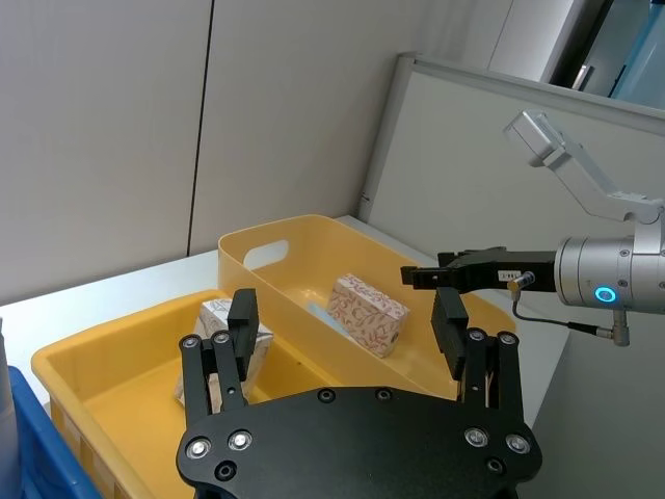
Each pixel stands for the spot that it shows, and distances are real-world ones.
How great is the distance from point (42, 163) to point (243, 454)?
0.40 meters

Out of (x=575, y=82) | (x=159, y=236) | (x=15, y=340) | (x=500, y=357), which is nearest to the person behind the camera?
(x=500, y=357)

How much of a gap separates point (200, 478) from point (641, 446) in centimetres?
76.9

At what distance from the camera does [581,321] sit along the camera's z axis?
63.8cm

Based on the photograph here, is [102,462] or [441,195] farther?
[441,195]

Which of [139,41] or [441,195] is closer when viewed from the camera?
[139,41]

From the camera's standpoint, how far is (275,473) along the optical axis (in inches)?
3.80

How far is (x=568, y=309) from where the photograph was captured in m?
0.65

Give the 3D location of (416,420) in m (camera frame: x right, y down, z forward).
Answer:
(0.022, 0.045, 0.109)

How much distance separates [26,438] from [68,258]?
0.777 feet

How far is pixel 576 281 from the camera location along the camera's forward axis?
0.30 metres

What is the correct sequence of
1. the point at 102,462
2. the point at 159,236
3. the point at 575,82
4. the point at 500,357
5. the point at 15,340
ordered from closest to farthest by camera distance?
1. the point at 500,357
2. the point at 102,462
3. the point at 15,340
4. the point at 159,236
5. the point at 575,82

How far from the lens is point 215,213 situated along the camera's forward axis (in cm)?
58.3

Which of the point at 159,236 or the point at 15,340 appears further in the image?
the point at 159,236

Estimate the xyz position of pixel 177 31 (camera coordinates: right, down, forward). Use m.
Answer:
(-0.158, -0.223, 0.414)

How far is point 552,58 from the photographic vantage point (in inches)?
43.90

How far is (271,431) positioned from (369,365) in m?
0.23

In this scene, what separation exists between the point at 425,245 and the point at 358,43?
362mm

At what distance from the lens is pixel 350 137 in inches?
28.14

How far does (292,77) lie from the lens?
55.2 cm

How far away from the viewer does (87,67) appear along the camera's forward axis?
1.219 feet

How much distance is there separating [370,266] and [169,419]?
0.917 feet

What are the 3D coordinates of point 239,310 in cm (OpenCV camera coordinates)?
(-3.7, 2.4, 16.4)
